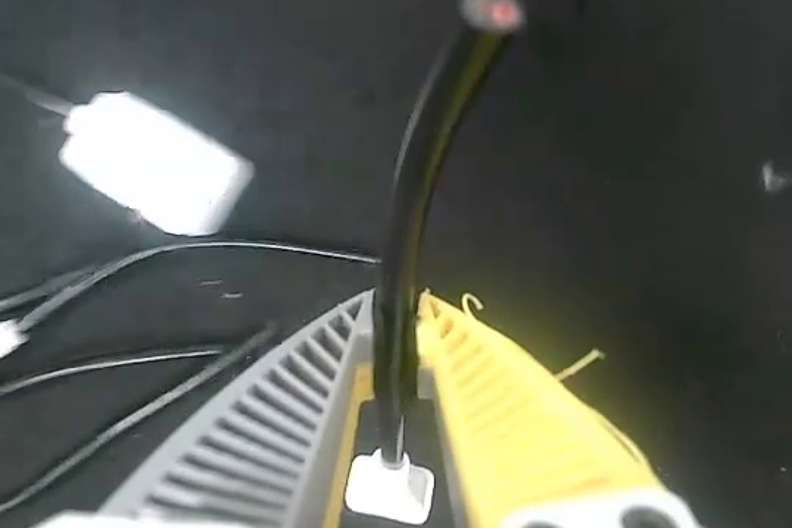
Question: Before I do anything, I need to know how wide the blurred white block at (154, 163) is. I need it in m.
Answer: 0.035 m wide.

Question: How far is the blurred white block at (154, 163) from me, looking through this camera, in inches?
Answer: The camera is 9.1 in from the blurred white block at (154, 163).

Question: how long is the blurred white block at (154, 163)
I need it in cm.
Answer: Estimated 6.6 cm.

